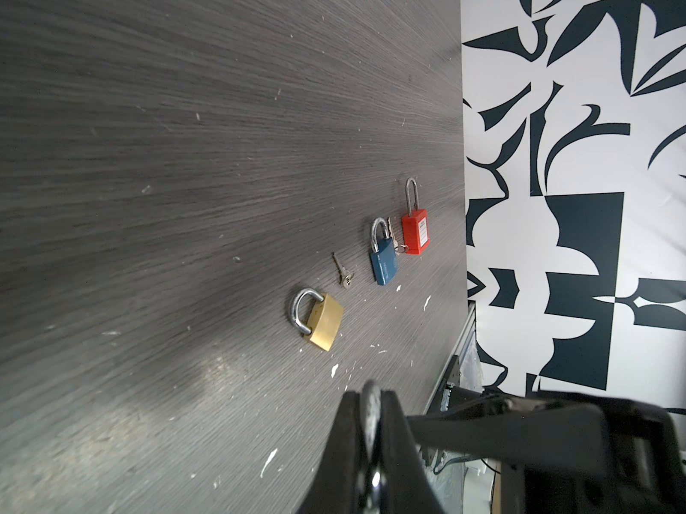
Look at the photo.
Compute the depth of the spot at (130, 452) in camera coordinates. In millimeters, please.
It's 134 millimeters away.
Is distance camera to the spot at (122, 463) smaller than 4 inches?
no
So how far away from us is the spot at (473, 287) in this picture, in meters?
Roughly 0.741 meters.
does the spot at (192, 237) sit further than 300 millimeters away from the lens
no
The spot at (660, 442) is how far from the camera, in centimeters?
Roughly 9.4 centimeters.
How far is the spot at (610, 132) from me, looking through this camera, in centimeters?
Around 50.5 centimeters.
